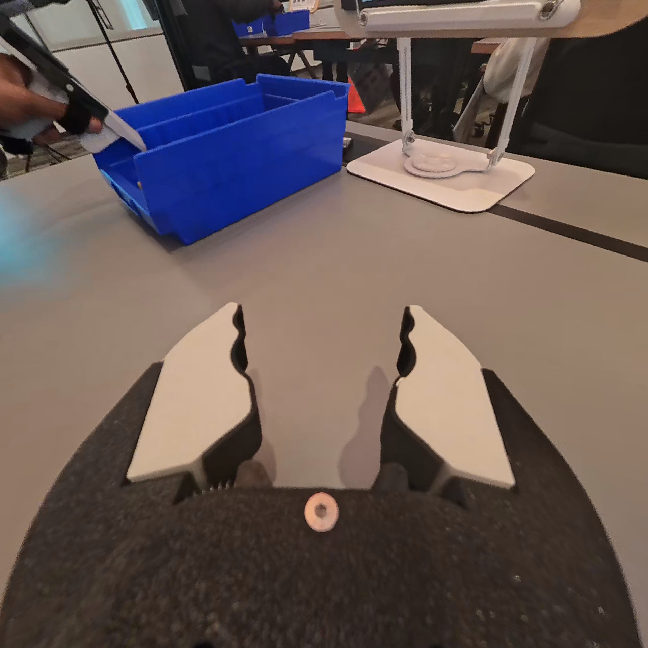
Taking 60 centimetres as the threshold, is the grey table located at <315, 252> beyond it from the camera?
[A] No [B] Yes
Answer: [A]
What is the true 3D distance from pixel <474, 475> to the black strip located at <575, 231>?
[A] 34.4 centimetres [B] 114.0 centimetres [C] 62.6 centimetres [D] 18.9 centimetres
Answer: [A]
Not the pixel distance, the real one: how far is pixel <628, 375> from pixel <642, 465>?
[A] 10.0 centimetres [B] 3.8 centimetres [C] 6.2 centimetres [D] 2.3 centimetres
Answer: [C]
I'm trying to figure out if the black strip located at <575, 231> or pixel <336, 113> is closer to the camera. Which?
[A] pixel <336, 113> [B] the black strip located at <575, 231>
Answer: [B]
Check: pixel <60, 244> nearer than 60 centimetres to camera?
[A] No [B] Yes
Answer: [B]
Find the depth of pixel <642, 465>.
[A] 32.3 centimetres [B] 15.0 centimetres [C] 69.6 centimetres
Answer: [B]
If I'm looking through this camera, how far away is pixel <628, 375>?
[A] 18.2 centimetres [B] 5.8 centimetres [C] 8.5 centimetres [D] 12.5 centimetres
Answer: [A]
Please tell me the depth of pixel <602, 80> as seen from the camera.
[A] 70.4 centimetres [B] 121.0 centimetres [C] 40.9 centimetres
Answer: [A]
